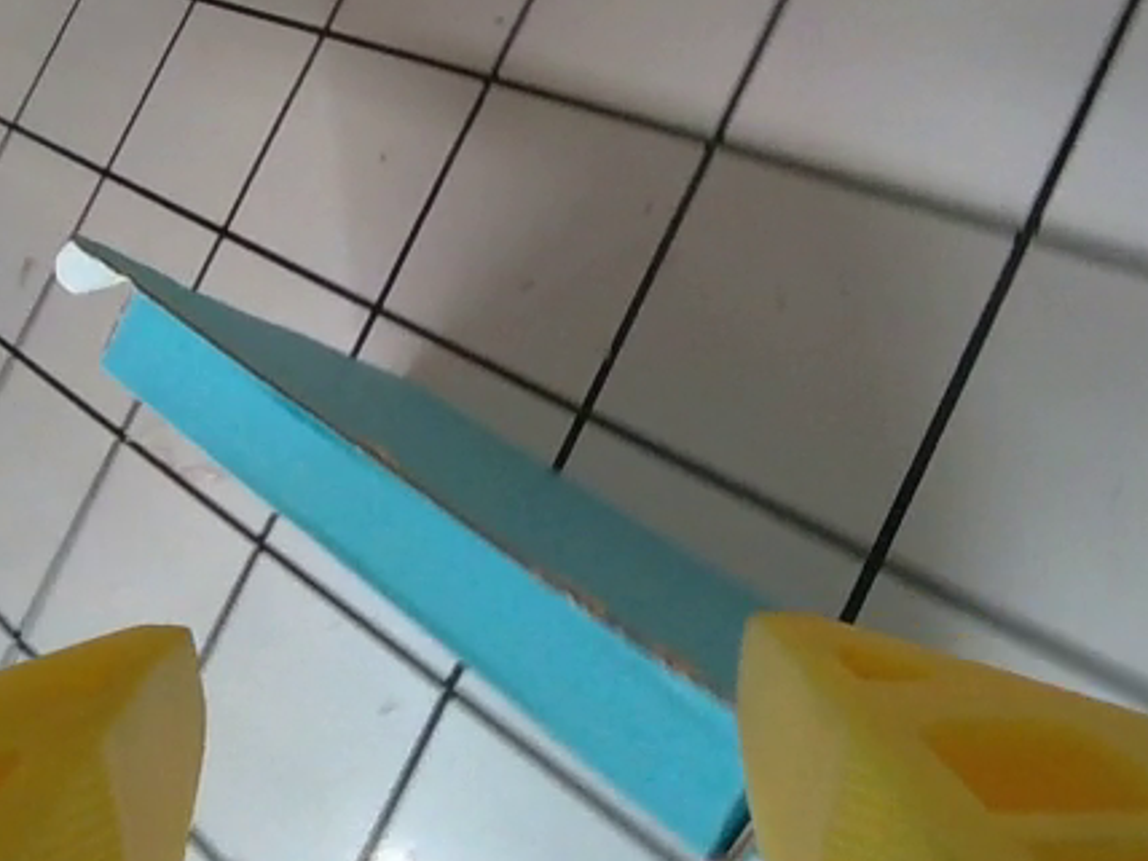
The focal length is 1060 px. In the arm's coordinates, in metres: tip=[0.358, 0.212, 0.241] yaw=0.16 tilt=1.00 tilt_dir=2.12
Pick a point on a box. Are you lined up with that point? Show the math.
Box: at (387, 502)
Spot straight below the gripper: (917, 731)
Error right in the image ≈ -0.075 m
Error up in the image ≈ 0.044 m
Image right, in the arm's axes = (cos(yaw), sin(yaw)) = (cos(0.16), sin(0.16)) = (0.987, 0.159)
Image up, in the arm's axes = (-sin(yaw), cos(yaw)) = (-0.159, 0.987)
Move = error right × image right + error up × image up = -0.075 × (0.987, 0.159) + 0.044 × (-0.159, 0.987) = (-0.081, 0.032) m
New position = tip + move = (0.358, 0.212) + (-0.081, 0.032) = (0.277, 0.244) m
Distance to move = √((-0.081)² + 0.032²) = 0.087 m
Lined up (within 0.02 m)? 0.087 ≥ 0.02, so no
